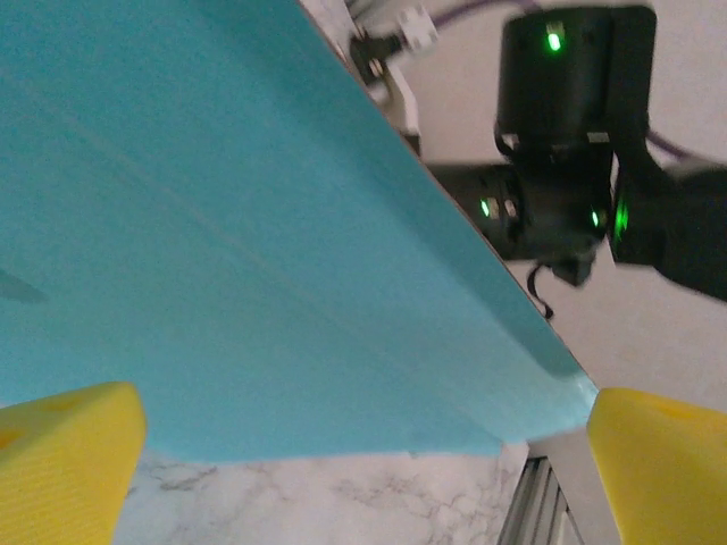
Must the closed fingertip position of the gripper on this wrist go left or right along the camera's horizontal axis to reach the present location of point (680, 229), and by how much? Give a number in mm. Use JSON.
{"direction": "right", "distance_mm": 135}

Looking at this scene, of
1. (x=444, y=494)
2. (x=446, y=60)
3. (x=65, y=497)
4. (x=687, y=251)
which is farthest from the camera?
(x=446, y=60)

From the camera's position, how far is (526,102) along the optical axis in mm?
217

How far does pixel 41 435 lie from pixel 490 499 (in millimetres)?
461

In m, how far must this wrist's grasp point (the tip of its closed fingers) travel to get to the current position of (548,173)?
0.179

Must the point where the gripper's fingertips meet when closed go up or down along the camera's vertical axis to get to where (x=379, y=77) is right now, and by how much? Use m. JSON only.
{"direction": "up", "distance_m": 0.126}

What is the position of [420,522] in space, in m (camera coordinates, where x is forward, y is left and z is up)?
(0.333, -0.044, -0.190)

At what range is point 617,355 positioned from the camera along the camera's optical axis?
569 mm

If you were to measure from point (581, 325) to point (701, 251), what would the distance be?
43.0 cm

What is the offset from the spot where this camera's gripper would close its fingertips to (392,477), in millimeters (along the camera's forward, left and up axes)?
(232, -21, -123)

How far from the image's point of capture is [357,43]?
21.8 cm

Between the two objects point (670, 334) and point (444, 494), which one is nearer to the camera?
point (444, 494)

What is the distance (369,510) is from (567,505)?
470 mm

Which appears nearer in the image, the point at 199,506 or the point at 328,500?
the point at 199,506

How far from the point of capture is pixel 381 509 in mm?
303

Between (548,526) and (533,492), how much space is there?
41mm

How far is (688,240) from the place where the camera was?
188 mm

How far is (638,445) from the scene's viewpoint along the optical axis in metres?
0.079

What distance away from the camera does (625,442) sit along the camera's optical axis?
82 millimetres

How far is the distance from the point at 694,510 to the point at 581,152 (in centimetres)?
19.7

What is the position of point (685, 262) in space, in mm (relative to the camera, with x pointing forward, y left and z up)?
(192, -141, 3)

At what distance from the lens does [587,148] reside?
0.222 metres

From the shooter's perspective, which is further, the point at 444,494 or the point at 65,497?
the point at 444,494

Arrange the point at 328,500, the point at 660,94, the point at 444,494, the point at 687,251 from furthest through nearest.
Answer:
1. the point at 660,94
2. the point at 444,494
3. the point at 328,500
4. the point at 687,251

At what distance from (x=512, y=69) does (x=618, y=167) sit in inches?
2.74

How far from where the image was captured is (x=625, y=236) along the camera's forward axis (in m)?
0.202

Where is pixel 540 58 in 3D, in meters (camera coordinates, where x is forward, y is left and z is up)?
(0.208, -0.084, 0.100)
